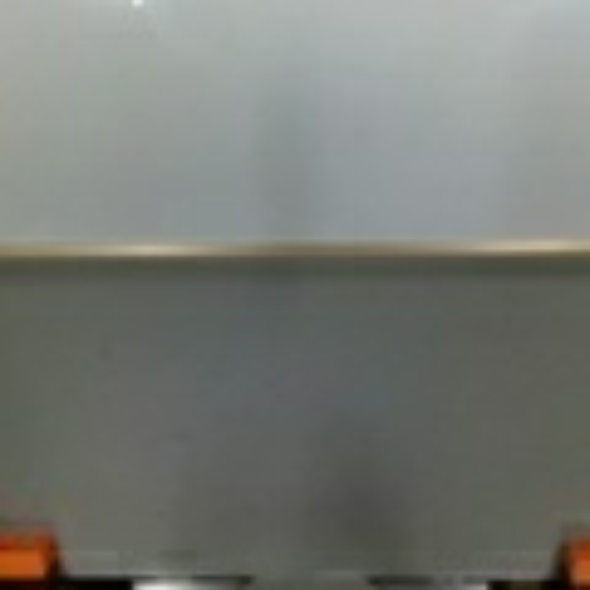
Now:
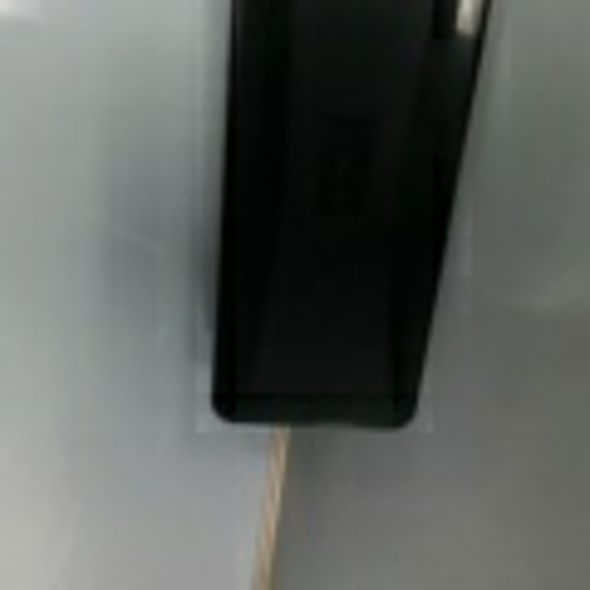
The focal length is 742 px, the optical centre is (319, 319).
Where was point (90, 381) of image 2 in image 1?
out of view
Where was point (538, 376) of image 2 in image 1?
out of view
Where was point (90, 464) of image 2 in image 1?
out of view
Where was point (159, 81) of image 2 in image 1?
out of view
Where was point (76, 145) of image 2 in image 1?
out of view
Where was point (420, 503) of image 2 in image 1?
out of view
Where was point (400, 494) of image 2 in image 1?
out of view
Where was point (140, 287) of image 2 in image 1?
out of view
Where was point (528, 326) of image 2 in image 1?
out of view
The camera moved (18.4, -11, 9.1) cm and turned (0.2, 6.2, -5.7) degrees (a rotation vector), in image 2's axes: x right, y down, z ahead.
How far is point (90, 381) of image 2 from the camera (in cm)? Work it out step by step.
In image 1: out of view, so can't triangulate
Estimated depth ≈ 20.4 cm
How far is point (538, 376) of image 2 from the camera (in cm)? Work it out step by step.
In image 1: out of view, so can't triangulate
Estimated depth ≈ 21.4 cm
